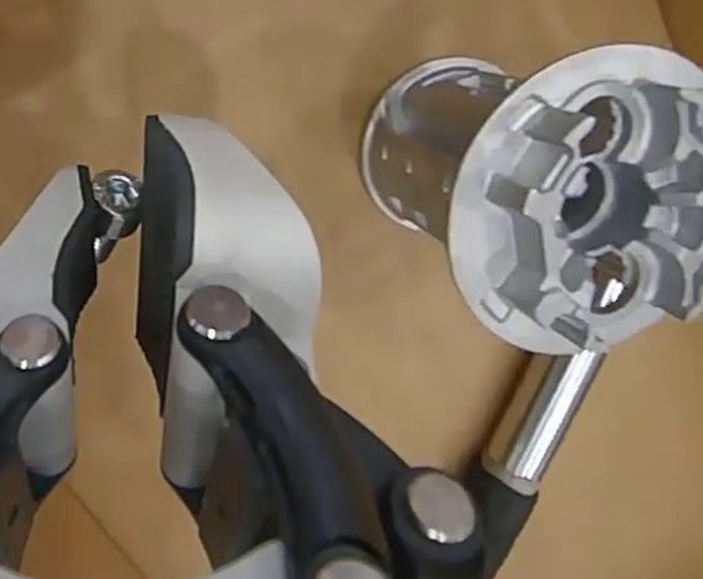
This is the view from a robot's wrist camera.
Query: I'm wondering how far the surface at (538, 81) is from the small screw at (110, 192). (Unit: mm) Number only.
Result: 78
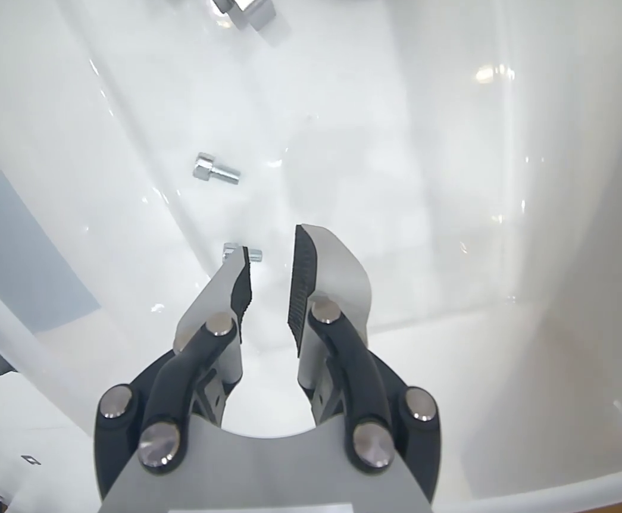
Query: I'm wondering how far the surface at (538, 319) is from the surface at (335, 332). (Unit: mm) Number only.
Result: 178
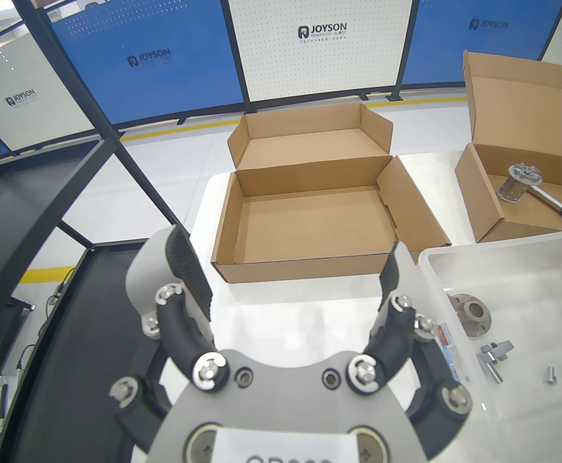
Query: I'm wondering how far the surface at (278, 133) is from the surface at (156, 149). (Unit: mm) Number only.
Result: 1666
